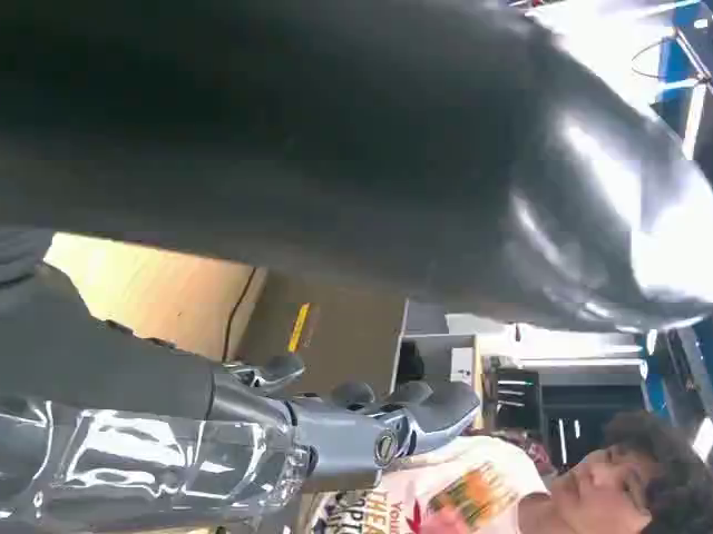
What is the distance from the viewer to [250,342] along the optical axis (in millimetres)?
583

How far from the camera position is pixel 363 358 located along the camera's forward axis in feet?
1.419

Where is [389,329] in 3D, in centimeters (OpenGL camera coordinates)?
(3.0, -5.7, -43.7)

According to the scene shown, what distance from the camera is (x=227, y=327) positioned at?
58.5cm

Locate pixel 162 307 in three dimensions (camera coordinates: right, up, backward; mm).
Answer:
(-196, -41, -488)

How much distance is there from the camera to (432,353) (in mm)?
3058

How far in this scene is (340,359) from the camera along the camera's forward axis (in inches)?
17.78

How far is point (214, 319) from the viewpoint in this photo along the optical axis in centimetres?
56.6

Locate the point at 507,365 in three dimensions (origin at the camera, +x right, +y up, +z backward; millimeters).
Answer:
(1052, -688, -3329)

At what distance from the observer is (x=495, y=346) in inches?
125.62

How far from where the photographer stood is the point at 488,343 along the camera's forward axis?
314.6 centimetres

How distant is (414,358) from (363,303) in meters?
2.673

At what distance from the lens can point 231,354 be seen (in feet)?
1.910
